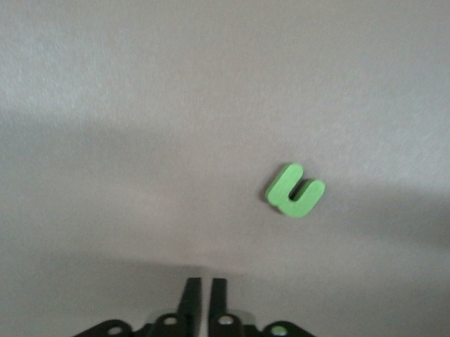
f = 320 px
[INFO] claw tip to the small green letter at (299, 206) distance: 7 cm
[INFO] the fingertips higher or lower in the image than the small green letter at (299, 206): lower
